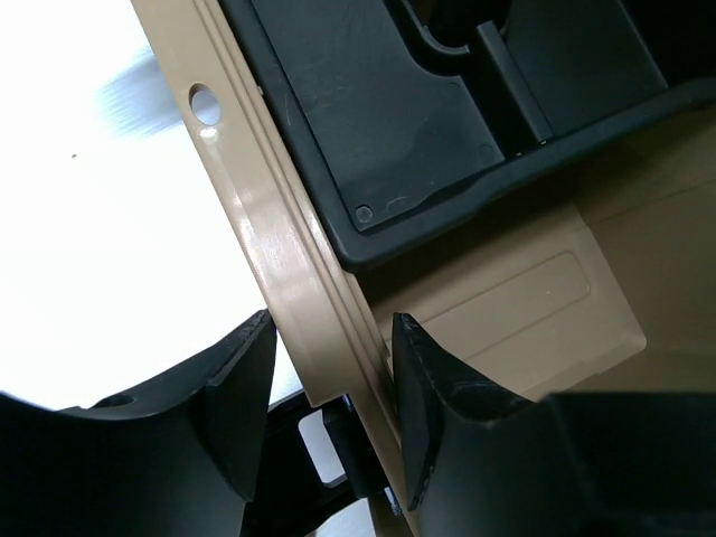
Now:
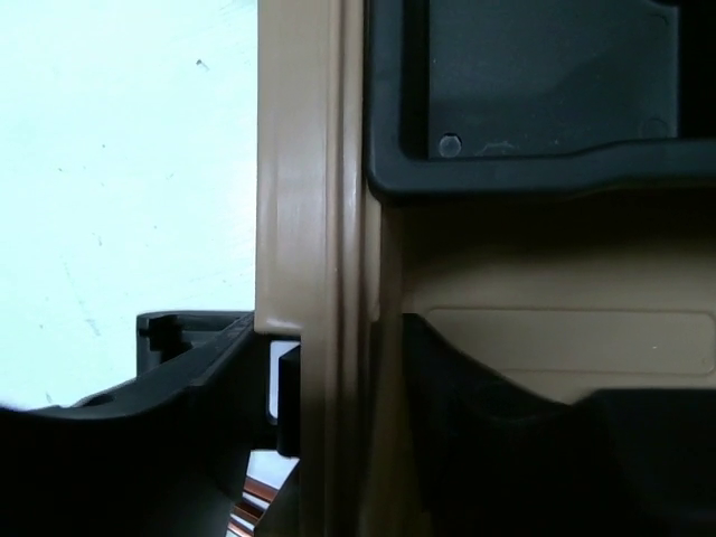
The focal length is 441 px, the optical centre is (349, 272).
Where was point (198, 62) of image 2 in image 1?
[74, 155]
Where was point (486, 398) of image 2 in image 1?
on the gripper
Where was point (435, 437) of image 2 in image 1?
on the gripper
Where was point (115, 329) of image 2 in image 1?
hidden
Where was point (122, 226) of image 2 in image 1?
[24, 327]
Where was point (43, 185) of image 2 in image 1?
out of view
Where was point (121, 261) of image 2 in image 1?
[29, 363]
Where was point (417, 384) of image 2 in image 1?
on the gripper
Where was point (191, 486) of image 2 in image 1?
on the gripper
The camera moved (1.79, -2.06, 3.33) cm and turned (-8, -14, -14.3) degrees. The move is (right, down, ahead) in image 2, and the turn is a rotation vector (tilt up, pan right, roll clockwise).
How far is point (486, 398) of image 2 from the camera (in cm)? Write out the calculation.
Match in image 1: it moves with the camera, so can't triangulate
Depth ≈ 7.6 cm
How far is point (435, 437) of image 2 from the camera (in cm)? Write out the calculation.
Match in image 1: it moves with the camera, so can't triangulate
Depth ≈ 8.8 cm
